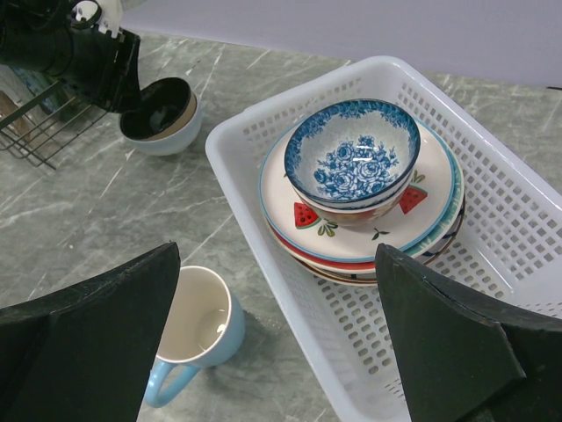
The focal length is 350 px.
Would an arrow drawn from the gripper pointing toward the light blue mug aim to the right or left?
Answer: Left
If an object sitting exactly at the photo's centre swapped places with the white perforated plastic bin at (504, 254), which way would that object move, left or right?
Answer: Right
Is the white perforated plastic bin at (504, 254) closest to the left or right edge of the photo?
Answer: Right
